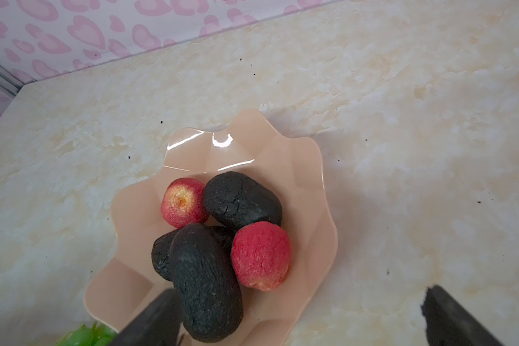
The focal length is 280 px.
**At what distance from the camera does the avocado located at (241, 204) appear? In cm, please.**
Approx. 28.1 cm.

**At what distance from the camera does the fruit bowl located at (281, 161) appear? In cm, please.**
Approx. 31.6 cm.

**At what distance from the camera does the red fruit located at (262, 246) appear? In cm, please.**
Approx. 23.7 cm.

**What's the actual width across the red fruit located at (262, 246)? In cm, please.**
Approx. 5.2 cm.

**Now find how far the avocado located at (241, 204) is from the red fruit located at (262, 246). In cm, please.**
Approx. 5.8 cm.

